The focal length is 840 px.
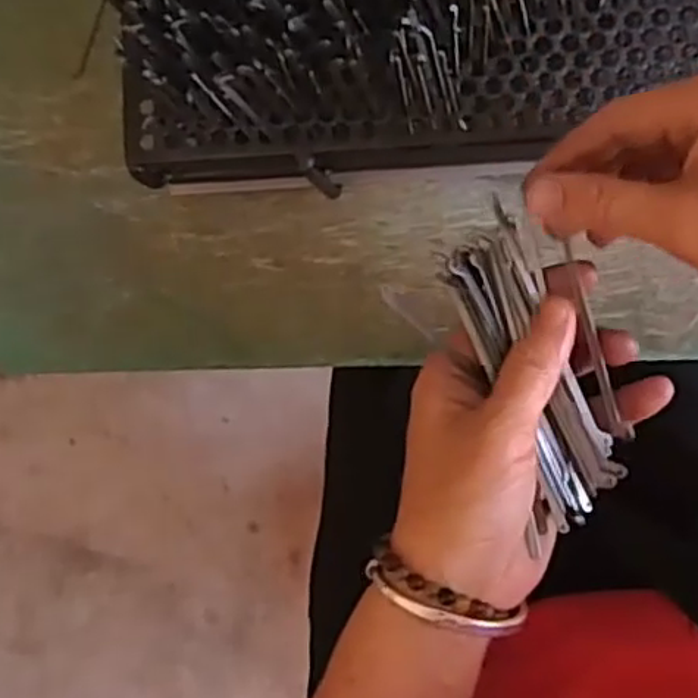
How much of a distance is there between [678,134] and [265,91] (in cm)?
18.8

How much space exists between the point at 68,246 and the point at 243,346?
0.404 ft

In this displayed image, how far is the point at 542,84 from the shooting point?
0.371 m

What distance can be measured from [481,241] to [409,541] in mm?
118

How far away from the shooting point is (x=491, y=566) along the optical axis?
314 mm

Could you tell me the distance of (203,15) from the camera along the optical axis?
35.4 cm

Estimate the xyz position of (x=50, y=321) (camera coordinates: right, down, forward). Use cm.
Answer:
(-17.2, -1.8, 49.2)

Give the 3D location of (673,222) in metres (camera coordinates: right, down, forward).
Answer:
(0.110, -0.044, 0.280)

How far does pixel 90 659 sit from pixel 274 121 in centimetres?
95.9

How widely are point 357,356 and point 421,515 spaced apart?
0.529ft

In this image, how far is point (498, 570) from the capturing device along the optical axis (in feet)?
1.034

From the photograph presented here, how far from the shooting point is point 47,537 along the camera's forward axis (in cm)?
115.0

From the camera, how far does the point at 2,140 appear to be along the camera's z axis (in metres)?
0.502

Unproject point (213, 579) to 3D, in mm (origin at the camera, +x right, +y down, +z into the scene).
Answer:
(-173, 291, 1124)

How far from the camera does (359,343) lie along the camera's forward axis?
1.520ft

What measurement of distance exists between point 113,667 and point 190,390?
37.1cm

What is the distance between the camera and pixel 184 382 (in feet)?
3.659

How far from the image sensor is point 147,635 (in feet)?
3.746
